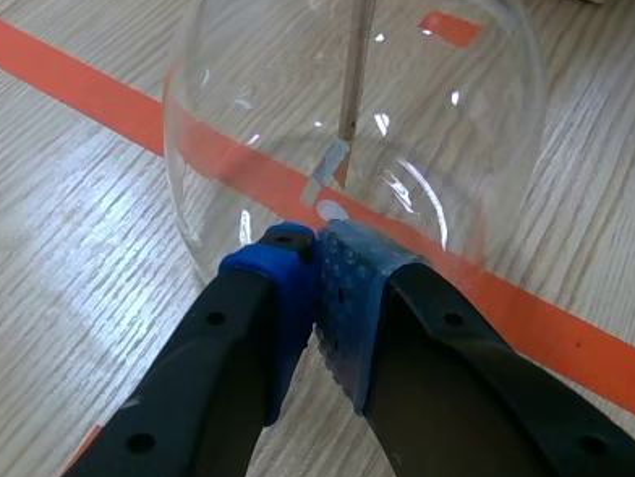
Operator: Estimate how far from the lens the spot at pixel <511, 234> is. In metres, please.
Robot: 0.212m.
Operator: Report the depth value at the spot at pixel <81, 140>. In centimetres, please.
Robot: 21.7cm.
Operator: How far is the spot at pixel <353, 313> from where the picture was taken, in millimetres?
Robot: 111mm.
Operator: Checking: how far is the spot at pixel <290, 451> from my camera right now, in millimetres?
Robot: 169mm.
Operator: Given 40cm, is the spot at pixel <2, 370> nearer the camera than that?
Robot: Yes.
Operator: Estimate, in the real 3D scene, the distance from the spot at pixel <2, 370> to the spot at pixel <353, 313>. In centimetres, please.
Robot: 11.6cm.
